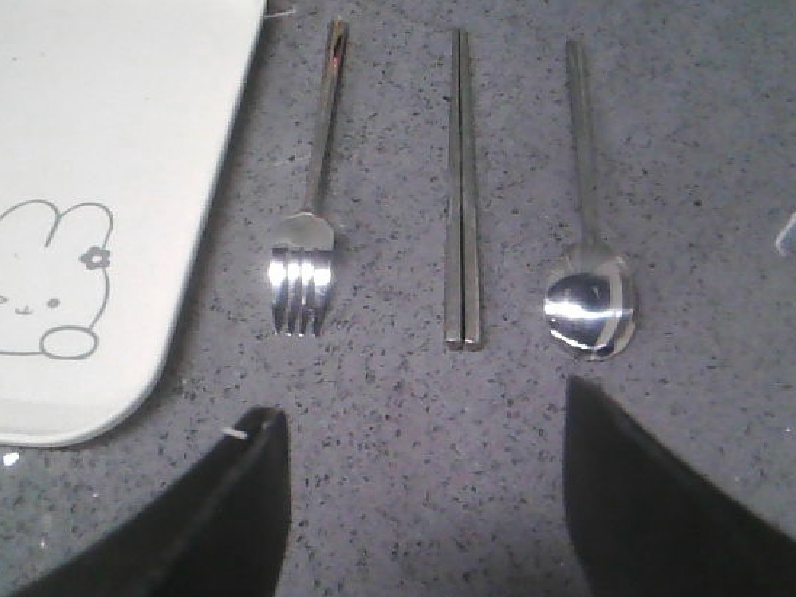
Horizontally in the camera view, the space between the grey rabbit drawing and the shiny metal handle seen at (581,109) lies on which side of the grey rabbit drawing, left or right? Right
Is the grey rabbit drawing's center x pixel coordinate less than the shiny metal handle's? Yes
